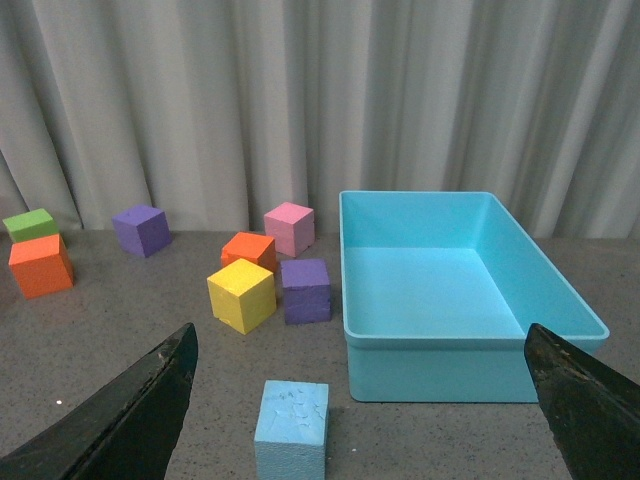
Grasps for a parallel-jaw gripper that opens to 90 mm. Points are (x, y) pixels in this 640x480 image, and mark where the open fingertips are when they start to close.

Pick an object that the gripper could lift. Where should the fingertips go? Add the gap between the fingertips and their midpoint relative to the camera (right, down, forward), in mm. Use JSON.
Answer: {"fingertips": [[277, 281], [333, 304]], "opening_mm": 89, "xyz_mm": [-21, 62, 518]}

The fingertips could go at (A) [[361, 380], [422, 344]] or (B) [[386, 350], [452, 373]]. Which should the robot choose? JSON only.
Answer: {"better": "A", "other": "slips"}

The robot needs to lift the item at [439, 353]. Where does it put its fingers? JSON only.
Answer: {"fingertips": [[327, 334], [361, 333]]}

